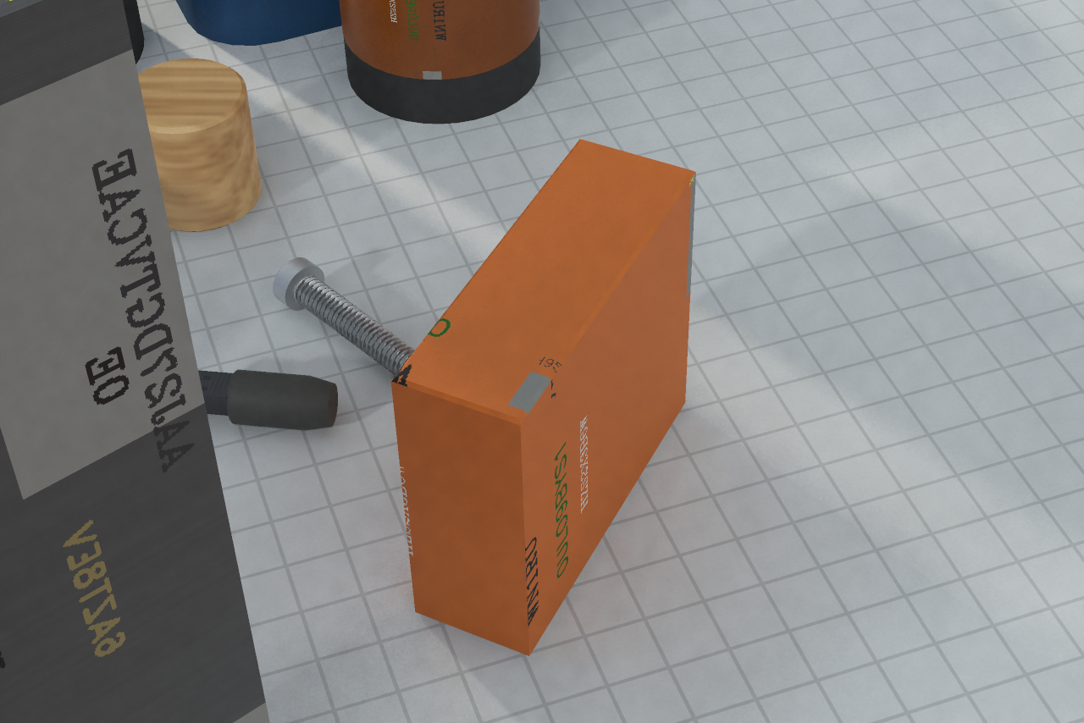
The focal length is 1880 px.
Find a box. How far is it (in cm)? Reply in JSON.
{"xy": [545, 393], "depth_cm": 34.8}
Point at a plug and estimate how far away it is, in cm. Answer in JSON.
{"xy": [270, 399], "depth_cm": 42.9}
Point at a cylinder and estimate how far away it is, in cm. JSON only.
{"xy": [201, 142], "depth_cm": 47.0}
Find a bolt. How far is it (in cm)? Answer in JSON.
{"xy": [338, 313], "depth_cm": 45.3}
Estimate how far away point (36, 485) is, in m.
0.223
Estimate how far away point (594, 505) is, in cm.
39.8
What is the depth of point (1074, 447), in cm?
42.8
